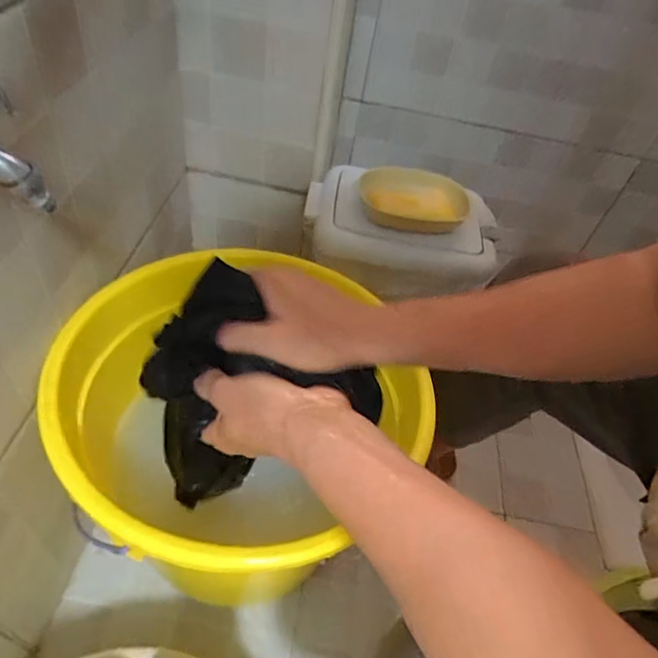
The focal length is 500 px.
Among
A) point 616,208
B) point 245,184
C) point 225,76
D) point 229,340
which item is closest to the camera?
point 229,340

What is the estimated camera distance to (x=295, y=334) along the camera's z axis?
32.0cm

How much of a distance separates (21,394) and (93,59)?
0.353 metres

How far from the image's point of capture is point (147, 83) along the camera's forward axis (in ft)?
2.011

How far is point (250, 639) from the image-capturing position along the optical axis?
0.626 meters

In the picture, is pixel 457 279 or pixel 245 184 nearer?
pixel 457 279

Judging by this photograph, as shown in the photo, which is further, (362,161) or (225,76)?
(362,161)

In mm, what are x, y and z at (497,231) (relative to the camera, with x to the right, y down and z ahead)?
(389, -225, 1145)

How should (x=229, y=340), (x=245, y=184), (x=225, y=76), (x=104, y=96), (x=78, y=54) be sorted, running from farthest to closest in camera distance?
(x=245, y=184)
(x=225, y=76)
(x=104, y=96)
(x=78, y=54)
(x=229, y=340)

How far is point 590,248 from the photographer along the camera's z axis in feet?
3.656

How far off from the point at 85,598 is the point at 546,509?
68.6 centimetres

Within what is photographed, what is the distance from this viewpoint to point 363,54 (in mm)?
942

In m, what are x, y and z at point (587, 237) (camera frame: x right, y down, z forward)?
(0.575, -0.203, 1.107)

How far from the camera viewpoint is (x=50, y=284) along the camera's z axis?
45.2cm

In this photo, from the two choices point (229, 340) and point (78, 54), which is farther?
point (78, 54)

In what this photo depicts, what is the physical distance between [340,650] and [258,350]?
500mm

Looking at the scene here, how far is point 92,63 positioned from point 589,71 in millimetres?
838

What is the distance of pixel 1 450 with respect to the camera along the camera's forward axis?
0.417m

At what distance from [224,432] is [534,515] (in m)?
0.661

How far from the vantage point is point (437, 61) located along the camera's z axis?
939 mm

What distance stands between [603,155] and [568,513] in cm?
70.0

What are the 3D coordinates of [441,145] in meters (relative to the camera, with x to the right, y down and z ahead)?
(0.237, -0.387, 1.049)

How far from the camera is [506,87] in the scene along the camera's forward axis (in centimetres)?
95.0
